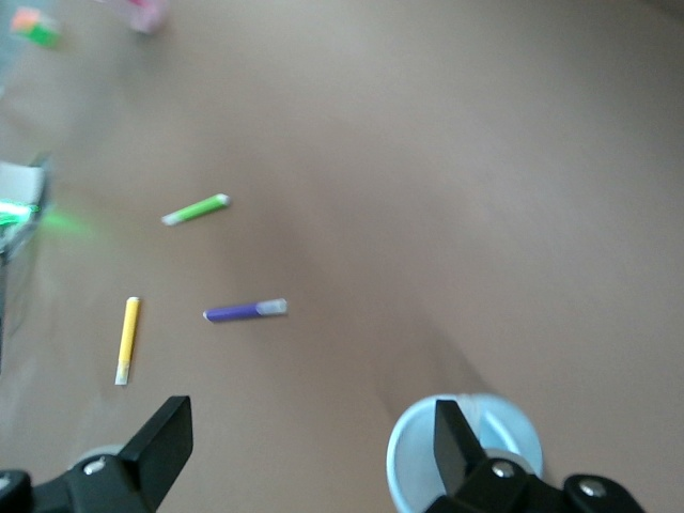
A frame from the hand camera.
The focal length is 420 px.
Question: Point to the cup.
Answer: (412, 465)

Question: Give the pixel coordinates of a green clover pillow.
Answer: Can't see any green clover pillow.

